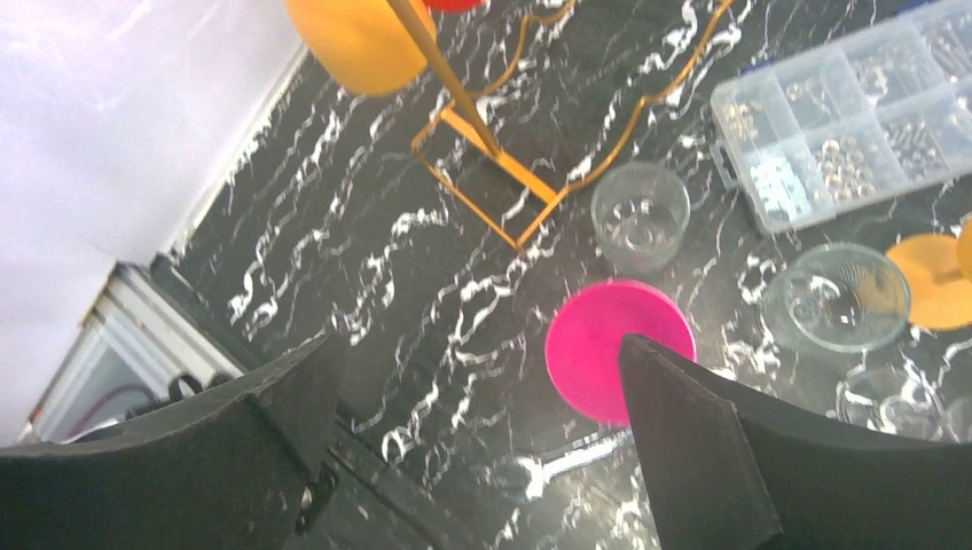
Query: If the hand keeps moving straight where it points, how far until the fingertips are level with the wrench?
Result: 7.3 cm.
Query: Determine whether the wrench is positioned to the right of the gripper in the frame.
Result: Yes.
